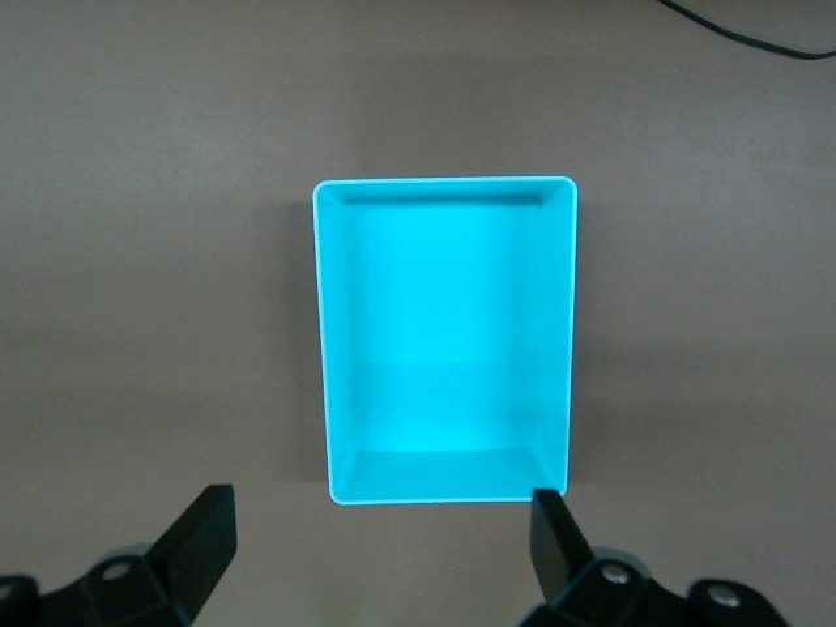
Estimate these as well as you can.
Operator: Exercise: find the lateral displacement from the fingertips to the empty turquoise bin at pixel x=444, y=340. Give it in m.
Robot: 0.041 metres right.
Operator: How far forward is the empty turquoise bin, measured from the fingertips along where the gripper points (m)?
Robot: ~0.412 metres.
